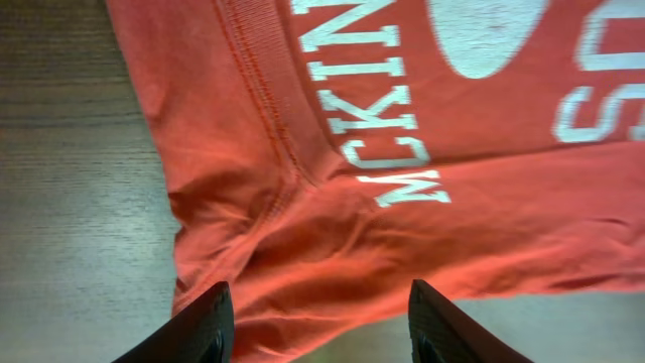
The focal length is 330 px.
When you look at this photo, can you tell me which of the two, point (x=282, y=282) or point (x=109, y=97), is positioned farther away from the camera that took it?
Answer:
point (x=282, y=282)
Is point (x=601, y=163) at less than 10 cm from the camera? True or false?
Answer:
false
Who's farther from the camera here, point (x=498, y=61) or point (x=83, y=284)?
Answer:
point (x=83, y=284)
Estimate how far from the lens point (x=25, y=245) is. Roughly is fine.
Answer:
about 19 cm
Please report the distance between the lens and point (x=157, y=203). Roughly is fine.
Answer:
about 18 cm
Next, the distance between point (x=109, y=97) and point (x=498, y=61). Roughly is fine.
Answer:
about 18 cm
